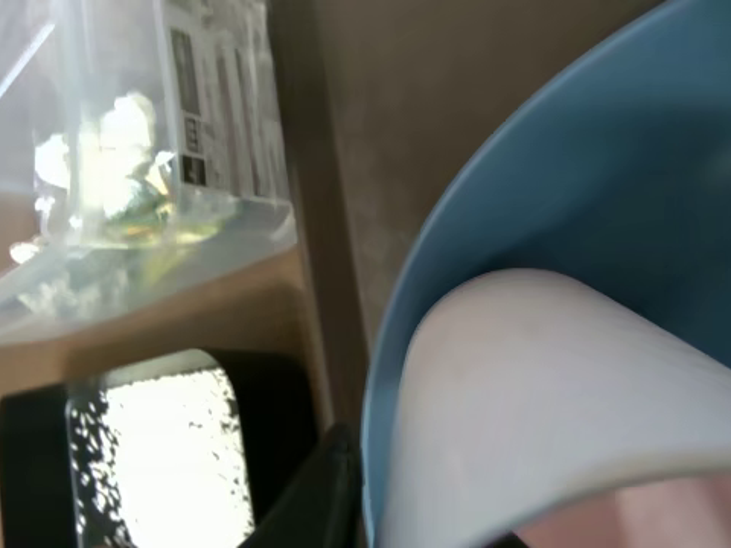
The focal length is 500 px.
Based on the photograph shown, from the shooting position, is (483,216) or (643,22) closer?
(643,22)

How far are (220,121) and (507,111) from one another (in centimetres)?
9.8

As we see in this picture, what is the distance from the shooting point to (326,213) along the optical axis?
20.2 centimetres

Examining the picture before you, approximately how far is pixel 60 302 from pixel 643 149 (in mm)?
252

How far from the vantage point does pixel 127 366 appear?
1.012ft

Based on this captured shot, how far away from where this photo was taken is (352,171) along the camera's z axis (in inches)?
7.71

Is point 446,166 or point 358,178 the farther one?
point 358,178

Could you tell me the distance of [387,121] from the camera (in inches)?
7.32

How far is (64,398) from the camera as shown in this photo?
13.93 inches

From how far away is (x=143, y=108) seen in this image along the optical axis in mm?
152

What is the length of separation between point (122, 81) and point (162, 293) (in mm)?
156

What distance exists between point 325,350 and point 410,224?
0.060 meters

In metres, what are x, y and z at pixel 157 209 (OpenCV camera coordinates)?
(-0.065, -0.020, 0.156)

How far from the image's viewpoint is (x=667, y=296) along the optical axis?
12.4 cm

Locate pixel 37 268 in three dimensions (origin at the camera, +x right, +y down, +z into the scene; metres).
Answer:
(-0.099, -0.002, 0.150)

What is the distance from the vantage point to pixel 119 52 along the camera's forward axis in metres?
0.149

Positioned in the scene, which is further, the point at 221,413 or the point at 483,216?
the point at 221,413
